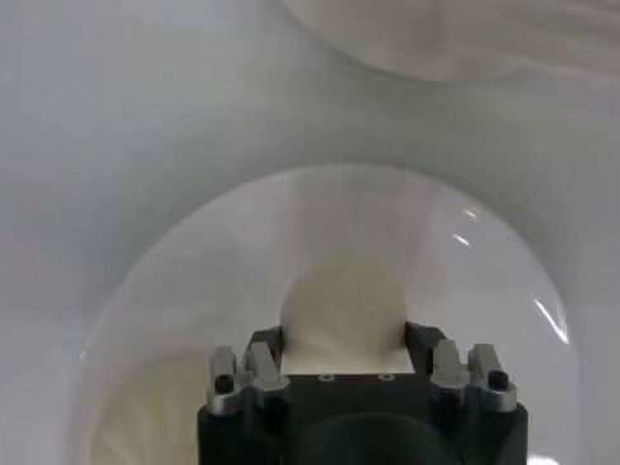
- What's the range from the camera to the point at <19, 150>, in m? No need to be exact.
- I'd estimate 0.23m.
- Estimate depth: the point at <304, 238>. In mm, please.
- Roughly 238mm.
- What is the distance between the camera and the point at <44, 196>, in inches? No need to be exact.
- Roughly 9in from the viewpoint.
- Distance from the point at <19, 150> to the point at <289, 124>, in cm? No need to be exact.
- Around 15cm, point to point.
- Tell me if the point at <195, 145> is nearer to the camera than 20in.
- Yes
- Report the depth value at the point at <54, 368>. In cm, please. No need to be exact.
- About 23cm.
